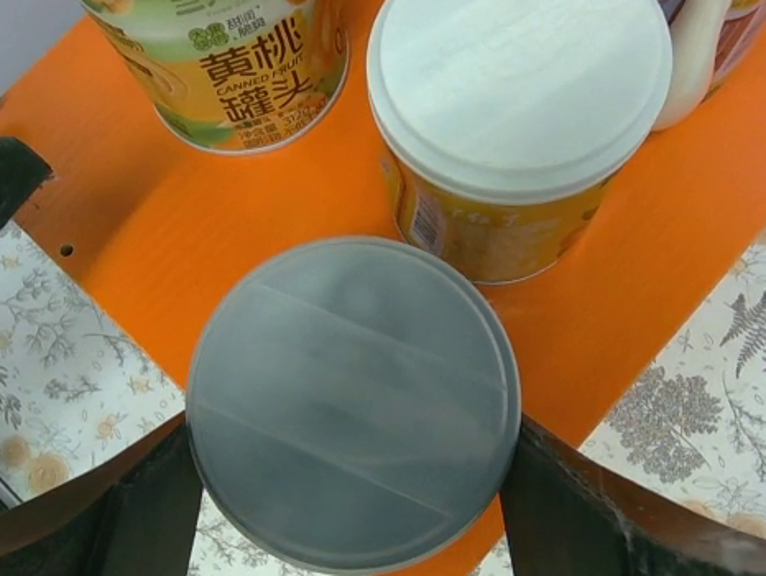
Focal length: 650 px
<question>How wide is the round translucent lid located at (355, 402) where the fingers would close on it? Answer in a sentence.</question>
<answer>The width across the round translucent lid located at (355, 402) works out to 6.5 centimetres.</answer>
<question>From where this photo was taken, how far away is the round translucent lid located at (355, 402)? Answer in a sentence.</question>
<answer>The depth at the round translucent lid located at (355, 402) is 12.4 centimetres.</answer>
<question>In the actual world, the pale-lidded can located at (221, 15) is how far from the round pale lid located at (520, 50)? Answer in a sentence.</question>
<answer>The distance of the pale-lidded can located at (221, 15) from the round pale lid located at (520, 50) is about 7.5 centimetres.</answer>
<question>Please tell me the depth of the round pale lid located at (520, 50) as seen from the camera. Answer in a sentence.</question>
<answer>Seen from the camera, the round pale lid located at (520, 50) lies at a depth of 13.7 centimetres.</answer>
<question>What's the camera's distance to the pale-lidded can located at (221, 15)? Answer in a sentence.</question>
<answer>Along the camera's viewing axis, the pale-lidded can located at (221, 15) is 16.0 centimetres out.</answer>
